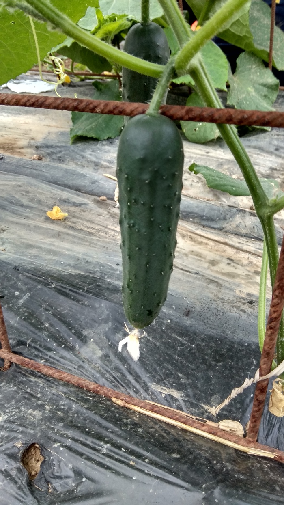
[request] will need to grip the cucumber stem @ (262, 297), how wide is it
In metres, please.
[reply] 0.007m
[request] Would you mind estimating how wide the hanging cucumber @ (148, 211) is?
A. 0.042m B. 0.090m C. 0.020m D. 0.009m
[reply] A
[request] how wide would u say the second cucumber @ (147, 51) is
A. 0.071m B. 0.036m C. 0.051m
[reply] B
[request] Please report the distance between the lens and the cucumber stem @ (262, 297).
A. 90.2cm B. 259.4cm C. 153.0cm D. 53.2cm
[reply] D
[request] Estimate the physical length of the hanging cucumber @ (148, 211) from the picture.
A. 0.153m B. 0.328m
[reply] A
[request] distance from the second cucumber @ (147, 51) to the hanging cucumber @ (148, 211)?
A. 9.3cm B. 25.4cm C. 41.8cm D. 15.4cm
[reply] D
